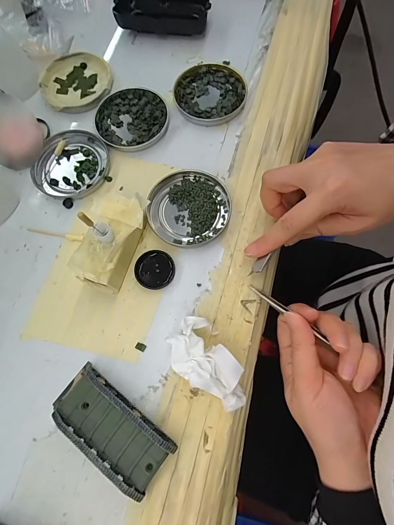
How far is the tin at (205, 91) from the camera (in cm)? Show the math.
Edge pixels: (172, 93), (247, 93)
Actual size ≈ 8.3 cm
Size in pixels = 247 − 172 = 75 px
Focal length ≈ 290 px
Distance = focal length × actual size ÷ size in pixels = 290 × 8.3 ÷ 75 = 32.1 cm
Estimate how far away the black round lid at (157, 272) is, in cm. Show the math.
Edge pixels: (134, 269), (175, 269)
Actual size ≈ 3.8 cm
Size in pixels = 175 − 134 = 41 px
Distance = focal length × actual size ÷ size in pixels = 290 × 3.8 ÷ 41 = 26.9 cm
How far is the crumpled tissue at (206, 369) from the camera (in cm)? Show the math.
Edge pixels: (181, 322), (244, 405)
Actual size ≈ 8.1 cm
Size in pixels = √((244 − 181)² + (405 − 322)²) = 104 px
Distance = focal length × actual size ÷ size in pixels = 290 × 8.1 ÷ 104 = 22.6 cm
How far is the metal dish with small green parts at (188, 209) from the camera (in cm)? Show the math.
Edge pixels: (146, 209), (231, 209)
Actual size ≈ 8.3 cm
Size in pixels = 231 − 146 = 85 px
Distance = focal length × actual size ÷ size in pixels = 290 × 8.3 ÷ 85 = 28.3 cm
